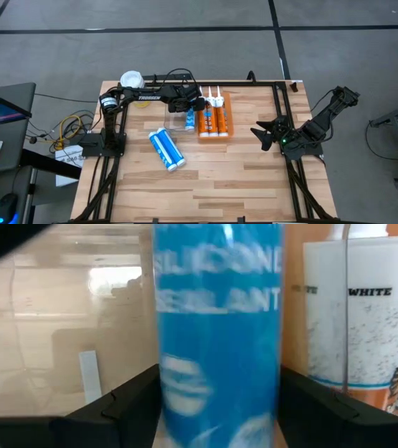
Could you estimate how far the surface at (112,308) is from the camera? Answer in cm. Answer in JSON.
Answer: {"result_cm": 13.3}
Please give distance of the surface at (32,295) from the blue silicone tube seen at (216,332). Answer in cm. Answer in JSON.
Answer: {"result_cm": 11.0}
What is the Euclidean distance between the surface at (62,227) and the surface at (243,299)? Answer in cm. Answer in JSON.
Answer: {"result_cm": 11.1}
